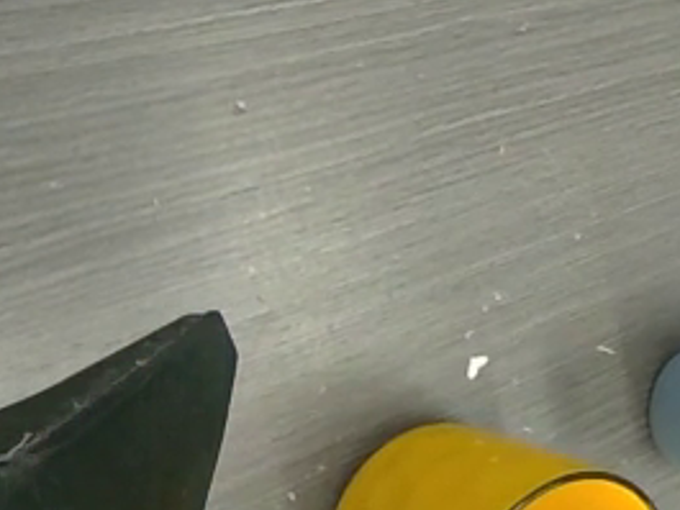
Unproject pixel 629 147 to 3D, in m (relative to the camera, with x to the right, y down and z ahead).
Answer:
(0.120, -0.045, 0.402)

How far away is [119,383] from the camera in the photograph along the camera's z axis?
0.119 meters

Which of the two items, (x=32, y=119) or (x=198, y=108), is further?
(x=198, y=108)

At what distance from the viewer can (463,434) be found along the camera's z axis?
13.64 inches

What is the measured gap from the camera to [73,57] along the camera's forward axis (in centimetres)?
30.3

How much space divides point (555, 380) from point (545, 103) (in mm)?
110

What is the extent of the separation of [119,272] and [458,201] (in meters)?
0.122

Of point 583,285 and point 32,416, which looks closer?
point 32,416

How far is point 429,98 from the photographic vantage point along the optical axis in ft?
1.173

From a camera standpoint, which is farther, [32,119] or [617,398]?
[617,398]

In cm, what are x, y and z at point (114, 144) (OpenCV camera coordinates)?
(-6.5, -3.3, 31.1)

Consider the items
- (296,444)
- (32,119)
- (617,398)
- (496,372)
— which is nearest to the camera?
(32,119)

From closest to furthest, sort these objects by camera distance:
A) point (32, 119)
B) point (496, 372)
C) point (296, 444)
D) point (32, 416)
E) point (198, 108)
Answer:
point (32, 416) < point (32, 119) < point (198, 108) < point (296, 444) < point (496, 372)

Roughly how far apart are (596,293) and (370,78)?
133mm

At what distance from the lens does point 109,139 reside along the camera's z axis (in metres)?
0.310

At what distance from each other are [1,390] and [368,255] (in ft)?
0.395

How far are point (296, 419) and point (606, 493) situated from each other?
4.16 inches

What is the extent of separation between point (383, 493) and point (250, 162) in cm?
11.5

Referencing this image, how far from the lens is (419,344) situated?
364mm

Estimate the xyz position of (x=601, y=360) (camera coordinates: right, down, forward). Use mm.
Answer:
(108, 44, 406)

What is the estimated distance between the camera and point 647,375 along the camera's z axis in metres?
0.418

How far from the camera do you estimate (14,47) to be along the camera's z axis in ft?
0.971

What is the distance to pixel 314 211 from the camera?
341 mm
